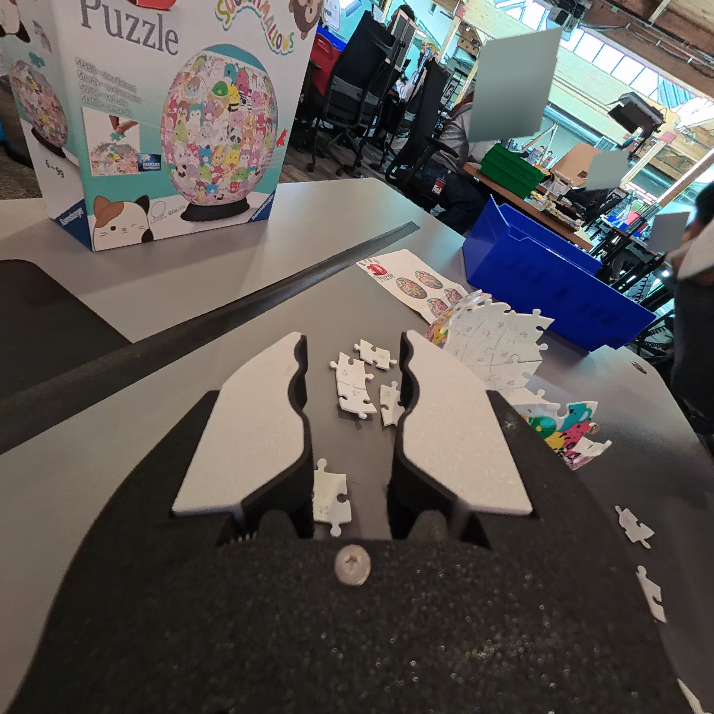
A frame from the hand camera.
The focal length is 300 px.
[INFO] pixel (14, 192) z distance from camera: 108.2 cm
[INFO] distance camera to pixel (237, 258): 28.5 cm
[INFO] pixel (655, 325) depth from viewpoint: 288.2 cm
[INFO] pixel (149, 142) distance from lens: 20.2 cm
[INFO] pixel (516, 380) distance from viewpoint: 25.5 cm
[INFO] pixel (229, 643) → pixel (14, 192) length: 172.3 cm
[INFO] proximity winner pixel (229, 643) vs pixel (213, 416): pixel (229, 643)
